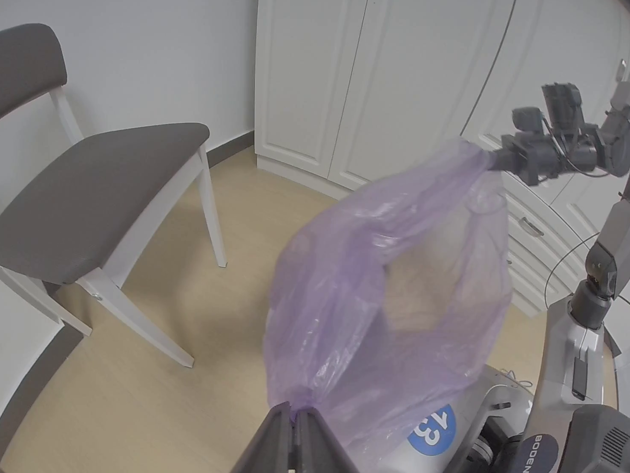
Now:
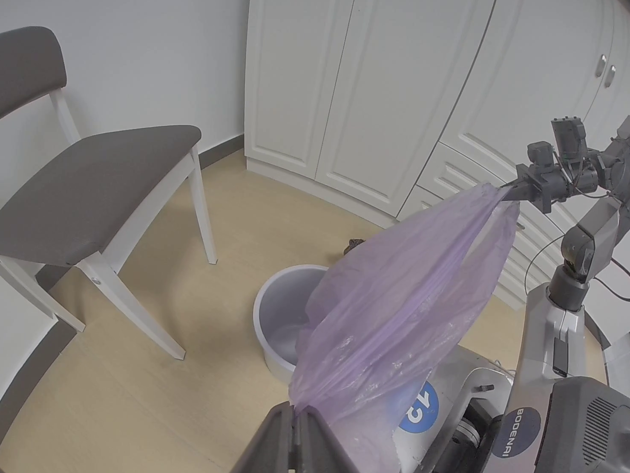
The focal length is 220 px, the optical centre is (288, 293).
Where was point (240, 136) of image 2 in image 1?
[250, 133]
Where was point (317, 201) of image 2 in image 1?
[330, 200]
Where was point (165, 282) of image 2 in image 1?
[174, 285]
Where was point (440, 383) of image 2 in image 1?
[459, 403]
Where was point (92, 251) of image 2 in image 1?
[90, 267]
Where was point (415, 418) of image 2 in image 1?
[432, 440]
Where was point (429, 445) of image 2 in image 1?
[444, 467]
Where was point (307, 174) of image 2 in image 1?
[320, 172]
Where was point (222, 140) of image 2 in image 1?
[231, 138]
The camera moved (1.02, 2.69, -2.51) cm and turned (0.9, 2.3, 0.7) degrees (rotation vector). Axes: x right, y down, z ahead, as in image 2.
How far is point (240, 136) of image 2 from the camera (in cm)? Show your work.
Match in image 1: (250, 133)
Lens distortion: too large to triangulate
Depth: about 116.1 cm
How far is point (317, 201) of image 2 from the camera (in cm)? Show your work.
Match in image 1: (330, 200)
Lens distortion: small
Corrected for the turn = (330, 200) rotated by (-0.9, -2.3, -0.7) degrees = (320, 204)
Shift in x = 320 - 317 = 3 px, too small to triangulate
Depth: about 99.6 cm
